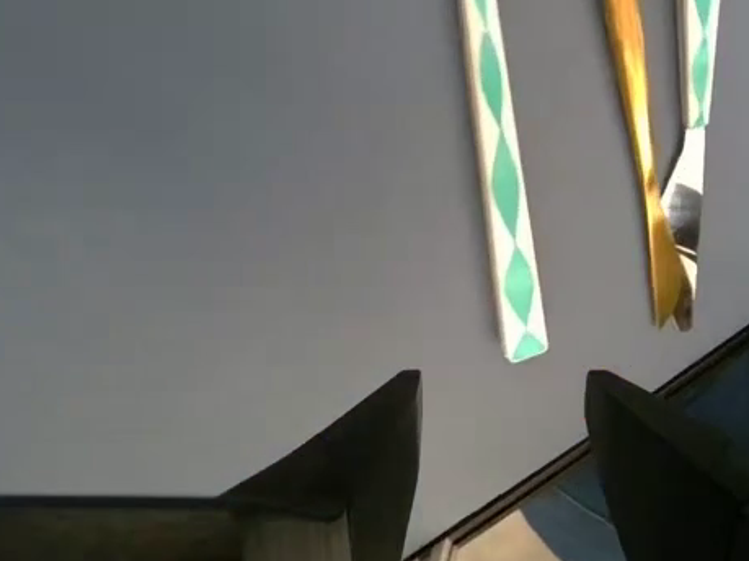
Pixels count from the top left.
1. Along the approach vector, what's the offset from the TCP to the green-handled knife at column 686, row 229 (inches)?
4.4
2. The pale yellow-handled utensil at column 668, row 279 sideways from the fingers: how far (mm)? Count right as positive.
+80
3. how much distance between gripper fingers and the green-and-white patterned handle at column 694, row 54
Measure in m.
0.121
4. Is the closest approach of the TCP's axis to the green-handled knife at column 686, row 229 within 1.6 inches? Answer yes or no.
no
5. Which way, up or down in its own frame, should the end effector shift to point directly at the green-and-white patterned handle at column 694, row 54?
up
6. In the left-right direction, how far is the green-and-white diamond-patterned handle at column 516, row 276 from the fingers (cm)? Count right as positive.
+1.1
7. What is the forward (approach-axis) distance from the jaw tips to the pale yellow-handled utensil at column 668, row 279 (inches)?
4.6
